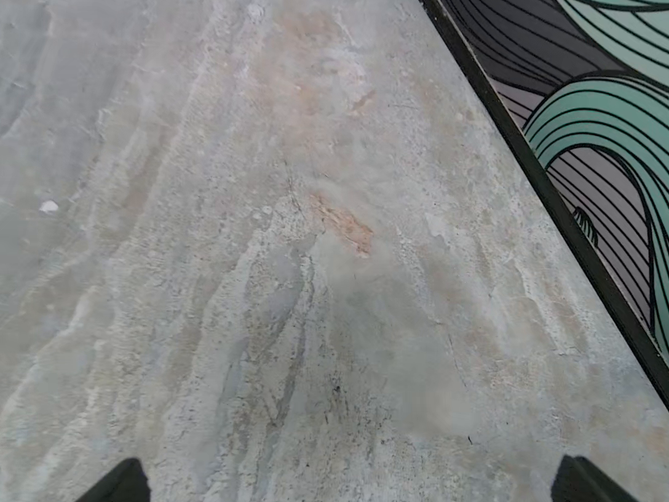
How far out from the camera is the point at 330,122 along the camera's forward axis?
1.002 ft

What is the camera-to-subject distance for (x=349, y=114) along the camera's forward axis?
1.023 ft

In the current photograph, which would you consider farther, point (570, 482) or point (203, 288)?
point (203, 288)

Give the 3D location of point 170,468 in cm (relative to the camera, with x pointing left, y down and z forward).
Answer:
(7.4, 9.3, 19.3)

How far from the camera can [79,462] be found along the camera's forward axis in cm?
19.0

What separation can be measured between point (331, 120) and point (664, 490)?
289 millimetres

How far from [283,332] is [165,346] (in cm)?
6.1

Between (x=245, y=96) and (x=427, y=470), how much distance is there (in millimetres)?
256

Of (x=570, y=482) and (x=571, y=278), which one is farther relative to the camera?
(x=571, y=278)

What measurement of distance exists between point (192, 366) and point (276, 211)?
0.324 ft

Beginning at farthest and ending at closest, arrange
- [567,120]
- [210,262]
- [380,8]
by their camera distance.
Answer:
[380,8]
[567,120]
[210,262]

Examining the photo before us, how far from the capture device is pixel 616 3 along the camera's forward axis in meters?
0.291

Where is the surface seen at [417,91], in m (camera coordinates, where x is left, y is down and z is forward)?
(-0.068, -0.122, 0.334)

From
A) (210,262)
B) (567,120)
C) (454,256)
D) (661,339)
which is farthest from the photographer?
(567,120)

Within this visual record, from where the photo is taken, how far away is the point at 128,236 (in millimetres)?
243

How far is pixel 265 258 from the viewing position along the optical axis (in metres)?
0.248

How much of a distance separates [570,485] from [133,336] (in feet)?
0.661

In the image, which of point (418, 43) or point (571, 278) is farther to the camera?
point (418, 43)

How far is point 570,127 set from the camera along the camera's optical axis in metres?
0.347

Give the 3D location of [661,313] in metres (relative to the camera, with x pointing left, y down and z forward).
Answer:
(-0.246, 0.044, 0.303)

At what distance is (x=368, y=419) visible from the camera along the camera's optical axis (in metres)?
0.214

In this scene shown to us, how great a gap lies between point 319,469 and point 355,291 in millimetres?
90

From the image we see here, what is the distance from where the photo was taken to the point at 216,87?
30.6cm
